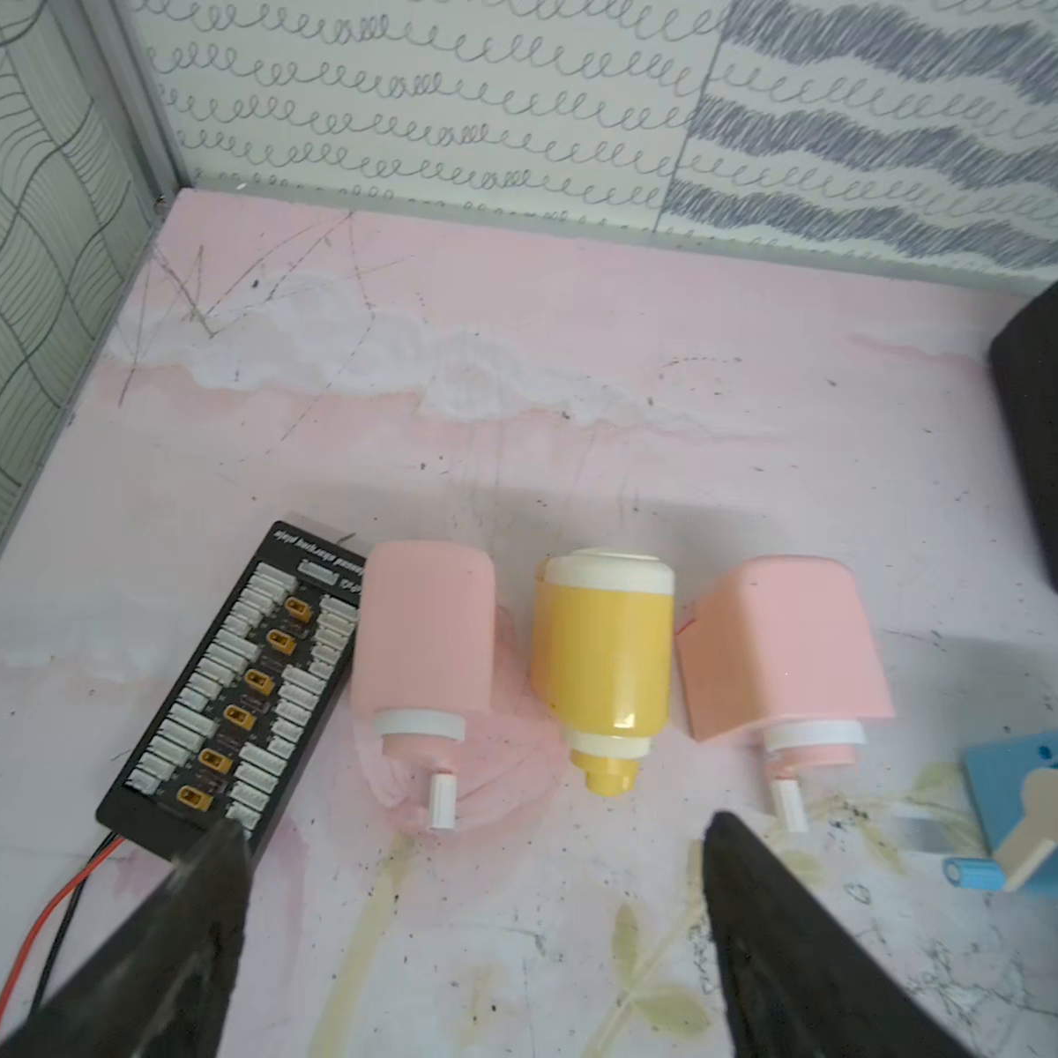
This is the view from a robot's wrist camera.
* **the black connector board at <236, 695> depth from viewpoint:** 27.0 centimeters
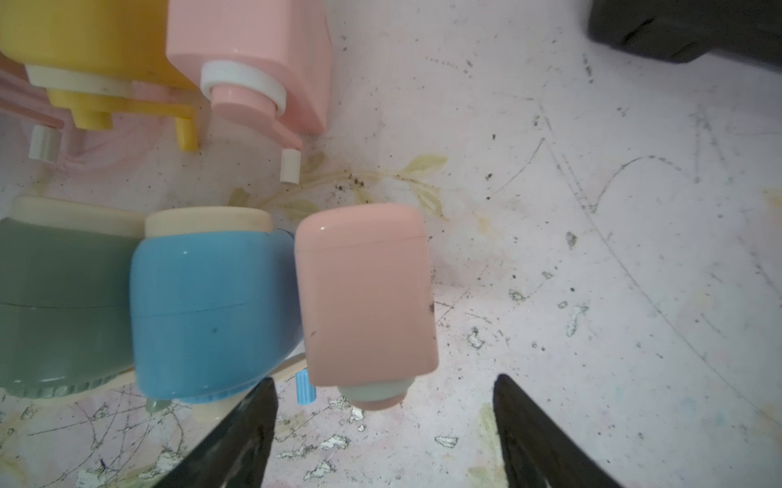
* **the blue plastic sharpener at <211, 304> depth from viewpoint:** 9.9 centimeters
